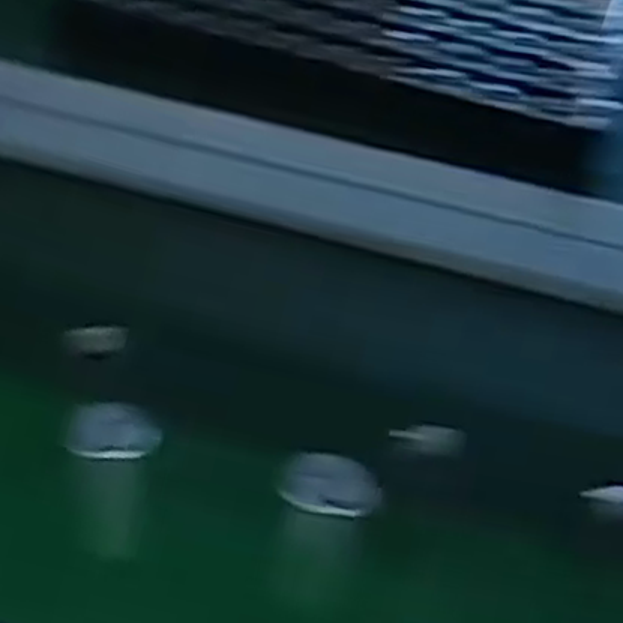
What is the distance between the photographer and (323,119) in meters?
0.747

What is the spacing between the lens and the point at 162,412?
664 millimetres

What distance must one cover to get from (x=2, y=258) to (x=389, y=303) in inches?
9.55

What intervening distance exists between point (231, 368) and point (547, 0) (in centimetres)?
35.8

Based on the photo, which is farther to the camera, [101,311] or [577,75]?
[577,75]

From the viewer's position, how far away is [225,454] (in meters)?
0.678

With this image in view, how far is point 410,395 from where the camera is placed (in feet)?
2.461

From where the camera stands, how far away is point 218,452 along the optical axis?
0.675 m

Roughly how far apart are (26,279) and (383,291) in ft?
0.731

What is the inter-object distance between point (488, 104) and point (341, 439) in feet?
0.745

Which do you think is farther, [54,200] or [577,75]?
[577,75]

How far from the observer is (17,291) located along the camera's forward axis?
2.122 ft

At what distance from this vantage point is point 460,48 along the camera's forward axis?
766mm

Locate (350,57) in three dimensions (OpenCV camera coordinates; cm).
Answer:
(2.4, -16.1, 74.7)

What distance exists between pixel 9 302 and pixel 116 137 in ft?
0.403

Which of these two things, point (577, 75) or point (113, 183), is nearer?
point (113, 183)

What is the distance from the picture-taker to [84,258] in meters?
0.660

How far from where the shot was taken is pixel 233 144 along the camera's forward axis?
0.688 m

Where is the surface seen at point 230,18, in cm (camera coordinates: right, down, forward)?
(-5.5, -19.4, 76.9)

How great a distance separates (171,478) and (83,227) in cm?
15.7

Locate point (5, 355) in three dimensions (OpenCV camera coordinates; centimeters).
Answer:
(-17.5, 2.4, 63.7)
